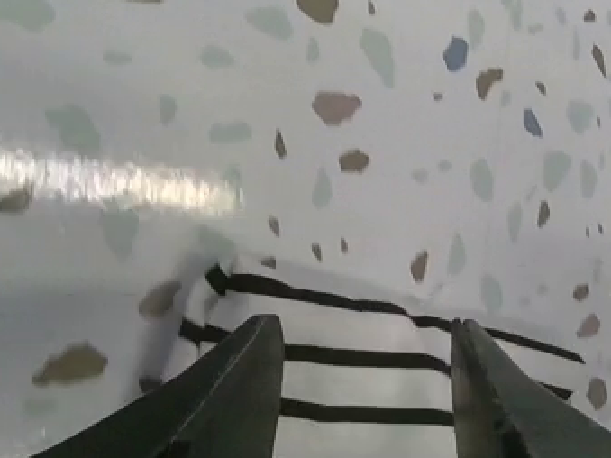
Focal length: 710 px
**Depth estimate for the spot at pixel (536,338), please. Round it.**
32 cm

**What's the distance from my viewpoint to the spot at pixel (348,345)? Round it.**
26 cm

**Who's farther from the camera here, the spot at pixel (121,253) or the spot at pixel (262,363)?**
the spot at pixel (121,253)

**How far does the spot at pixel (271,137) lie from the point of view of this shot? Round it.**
23 cm

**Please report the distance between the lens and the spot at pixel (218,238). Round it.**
22 cm

